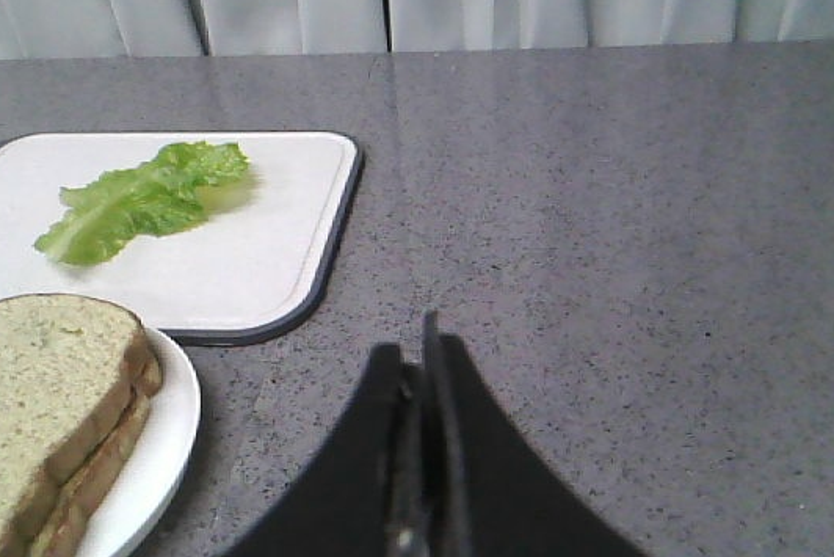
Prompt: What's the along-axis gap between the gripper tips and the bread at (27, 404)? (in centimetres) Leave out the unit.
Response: 18.3

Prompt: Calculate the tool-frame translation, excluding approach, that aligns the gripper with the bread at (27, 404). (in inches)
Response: 6.6 left, 5.3 down

